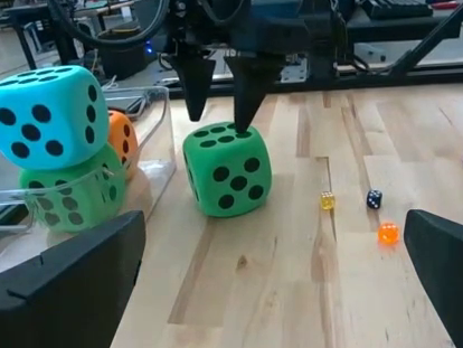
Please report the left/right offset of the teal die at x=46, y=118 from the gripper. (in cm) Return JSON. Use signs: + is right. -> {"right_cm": -18.1}
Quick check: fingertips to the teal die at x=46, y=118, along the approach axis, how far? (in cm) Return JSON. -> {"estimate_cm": 20.6}
